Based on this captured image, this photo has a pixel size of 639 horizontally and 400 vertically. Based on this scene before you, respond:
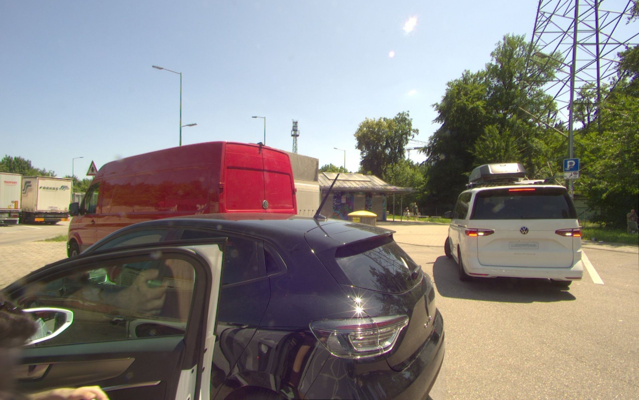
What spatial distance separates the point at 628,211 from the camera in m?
24.2

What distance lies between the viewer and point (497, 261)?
575cm

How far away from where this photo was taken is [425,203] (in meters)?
60.5

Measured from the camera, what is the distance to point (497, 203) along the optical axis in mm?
5820

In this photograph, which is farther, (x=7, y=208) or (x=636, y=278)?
(x=7, y=208)

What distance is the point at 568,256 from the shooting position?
5.43 meters

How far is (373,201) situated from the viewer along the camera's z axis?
3035 centimetres

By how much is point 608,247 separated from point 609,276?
6720 mm

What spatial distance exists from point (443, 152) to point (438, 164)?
4.97 meters

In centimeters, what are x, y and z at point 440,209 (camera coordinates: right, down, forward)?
(2050, 50, 5544)

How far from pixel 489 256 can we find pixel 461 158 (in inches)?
2011

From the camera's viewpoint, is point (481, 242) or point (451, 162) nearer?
point (481, 242)

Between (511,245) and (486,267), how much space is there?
0.55 meters

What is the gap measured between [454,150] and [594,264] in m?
43.4

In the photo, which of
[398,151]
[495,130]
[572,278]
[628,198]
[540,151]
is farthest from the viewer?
[398,151]

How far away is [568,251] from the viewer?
545 centimetres

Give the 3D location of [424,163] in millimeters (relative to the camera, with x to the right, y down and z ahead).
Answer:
(17801, -7007, 55510)

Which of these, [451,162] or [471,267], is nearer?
[471,267]

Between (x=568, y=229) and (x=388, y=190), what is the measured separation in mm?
23122

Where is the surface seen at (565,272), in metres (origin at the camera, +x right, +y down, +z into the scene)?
(4.04, 1.04, 5.38)

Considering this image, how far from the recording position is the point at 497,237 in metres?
5.75

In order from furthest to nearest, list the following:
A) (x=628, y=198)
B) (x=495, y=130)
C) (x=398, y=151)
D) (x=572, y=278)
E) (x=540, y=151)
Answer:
(x=398, y=151), (x=540, y=151), (x=495, y=130), (x=628, y=198), (x=572, y=278)

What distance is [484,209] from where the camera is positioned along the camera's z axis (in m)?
5.90
